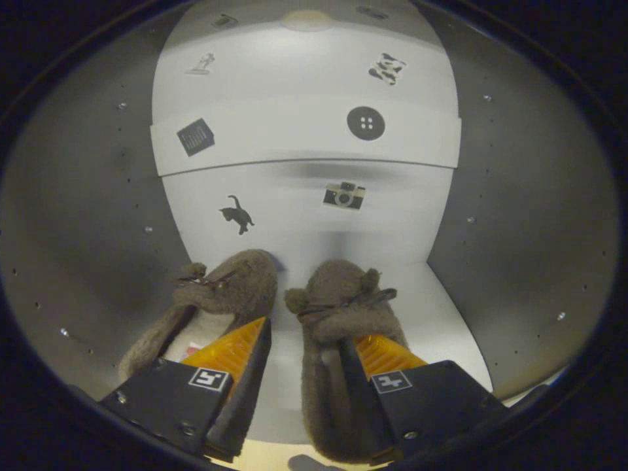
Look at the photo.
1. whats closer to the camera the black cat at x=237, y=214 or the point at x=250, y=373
The point at x=250, y=373
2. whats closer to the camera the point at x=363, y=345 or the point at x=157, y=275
The point at x=363, y=345
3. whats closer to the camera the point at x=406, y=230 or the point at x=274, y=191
The point at x=274, y=191
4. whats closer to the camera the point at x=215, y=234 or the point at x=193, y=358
The point at x=193, y=358
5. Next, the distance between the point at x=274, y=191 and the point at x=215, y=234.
About 10.5 cm
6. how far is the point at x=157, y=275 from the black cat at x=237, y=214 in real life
About 13.4 cm
